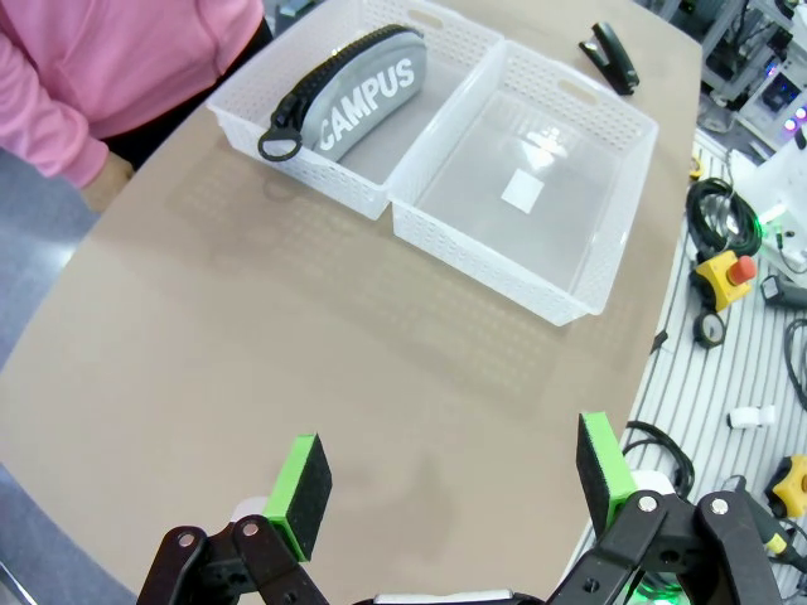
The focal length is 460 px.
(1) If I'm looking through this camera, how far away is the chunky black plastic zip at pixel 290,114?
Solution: Roughly 39.5 centimeters.
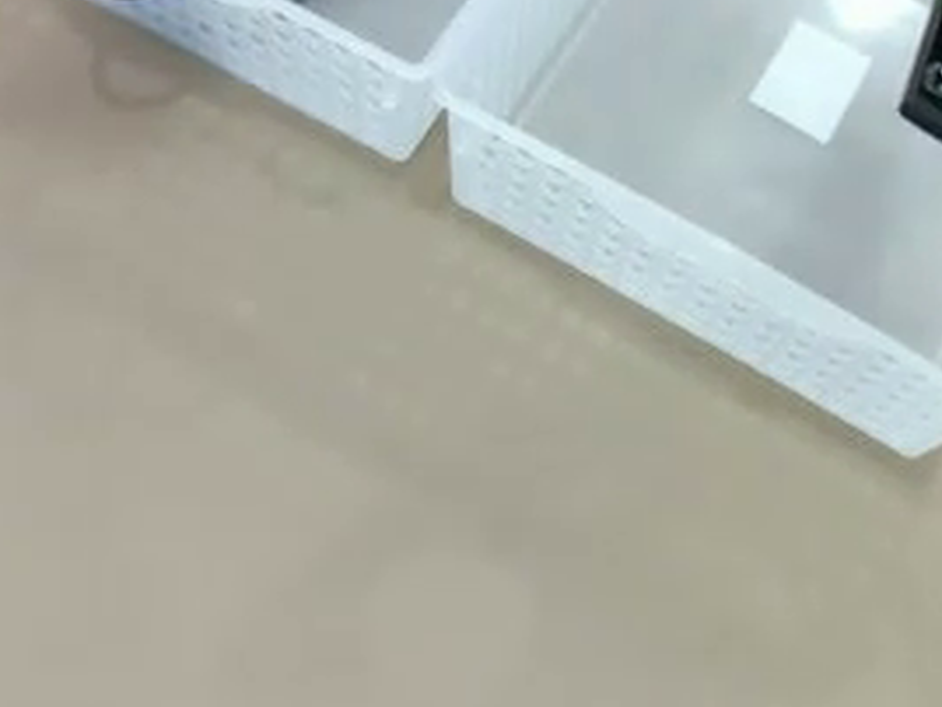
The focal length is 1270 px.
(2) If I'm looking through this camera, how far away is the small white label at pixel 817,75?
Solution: Roughly 49.0 centimeters.
